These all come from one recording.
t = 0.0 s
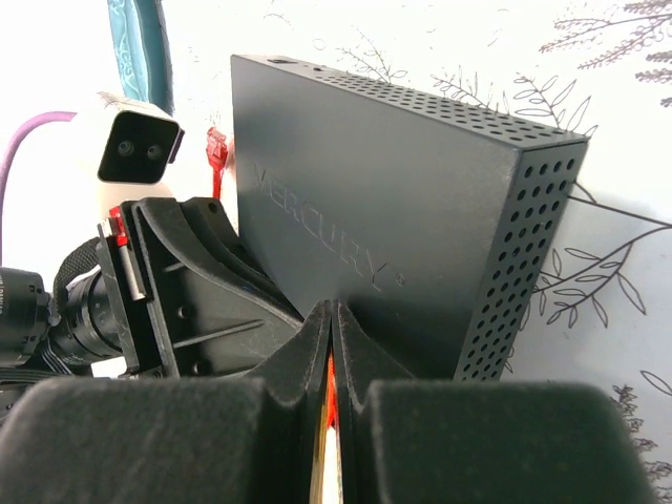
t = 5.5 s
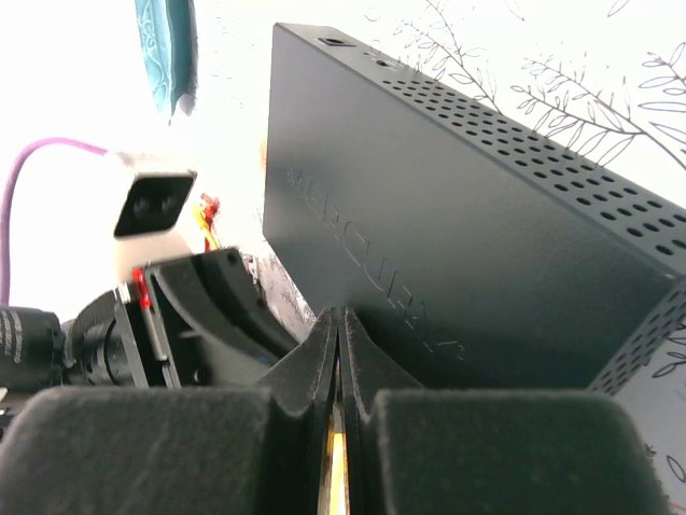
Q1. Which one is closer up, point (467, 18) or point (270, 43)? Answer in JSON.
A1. {"value": "point (467, 18)"}

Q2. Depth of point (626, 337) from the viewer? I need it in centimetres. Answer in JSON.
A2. {"value_cm": 7.0}

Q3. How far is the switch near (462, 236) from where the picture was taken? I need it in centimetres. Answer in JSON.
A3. {"value_cm": 9.8}

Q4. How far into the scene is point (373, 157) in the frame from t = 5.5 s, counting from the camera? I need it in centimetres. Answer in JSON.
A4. {"value_cm": 12.3}

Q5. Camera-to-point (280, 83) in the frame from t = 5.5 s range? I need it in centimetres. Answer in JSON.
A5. {"value_cm": 16.3}

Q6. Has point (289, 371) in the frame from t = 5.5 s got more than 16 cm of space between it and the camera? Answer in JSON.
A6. {"value": false}

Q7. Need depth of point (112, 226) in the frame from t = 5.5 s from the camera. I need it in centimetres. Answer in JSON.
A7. {"value_cm": 21.5}

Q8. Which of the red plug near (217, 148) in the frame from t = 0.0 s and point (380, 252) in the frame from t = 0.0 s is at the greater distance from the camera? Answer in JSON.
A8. {"value": "red plug near (217, 148) in the frame from t = 0.0 s"}

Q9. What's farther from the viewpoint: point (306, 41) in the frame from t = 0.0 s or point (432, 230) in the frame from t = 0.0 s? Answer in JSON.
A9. {"value": "point (306, 41) in the frame from t = 0.0 s"}

